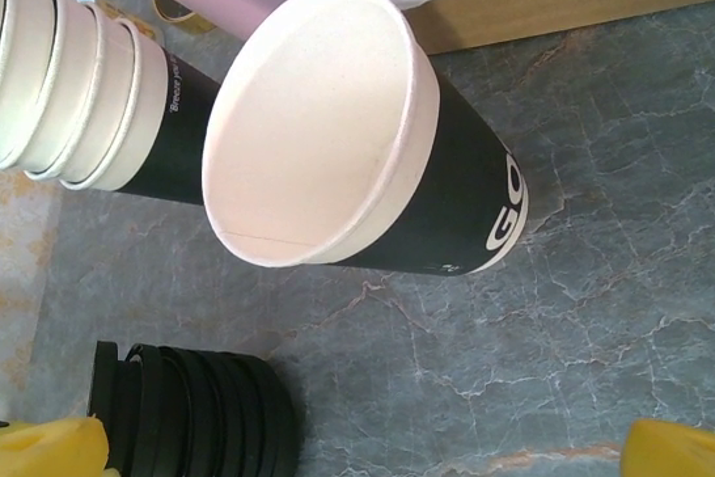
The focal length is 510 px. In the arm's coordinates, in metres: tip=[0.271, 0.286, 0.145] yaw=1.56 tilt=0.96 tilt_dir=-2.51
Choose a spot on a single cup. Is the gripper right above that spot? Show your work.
Single cup: at (333, 139)
Going straight down, the gripper lands at: (592, 414)
Gap right in the picture ≈ -0.058 m
Gap up in the picture ≈ 0.099 m
Picture right, in the arm's axes = (cos(yaw), sin(yaw)) = (cos(1.56), sin(1.56)) = (0.011, 1.000)
Picture up, in the arm's axes = (-sin(yaw), cos(yaw)) = (-1.000, 0.011)
Move = gap right × picture right + gap up × picture up = -0.058 × (0.011, 1.000) + 0.099 × (-1.000, 0.011) = (-0.100, -0.057) m
Goal = tip + move = (0.271, 0.286) + (-0.100, -0.057) = (0.171, 0.229) m
Length of the move = √((-0.100)² + (-0.057)²) = 0.115 m
Lined up (within 0.02 m)? 0.115 ≥ 0.02, so no
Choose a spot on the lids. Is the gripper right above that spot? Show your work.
Lids: at (202, 446)
Going straight down, the gripper lands at: (592, 414)
Gap right in the picture ≈ -0.143 m
Gap up in the picture ≈ -0.015 m
Picture right, in the arm's axes = (cos(yaw), sin(yaw)) = (cos(1.56), sin(1.56)) = (0.011, 1.000)
Picture up, in the arm's axes = (-sin(yaw), cos(yaw)) = (-1.000, 0.011)
Move = gap right × picture right + gap up × picture up = -0.143 × (0.011, 1.000) + (-0.015) × (-1.000, 0.011) = (0.013, -0.143) m
Goal = tip + move = (0.271, 0.286) + (0.013, -0.143) = (0.284, 0.143) m
Length of the move = √(0.013² + (-0.143)²) = 0.144 m
Lined up (within 0.02 m)? 0.144 ≥ 0.02, so no
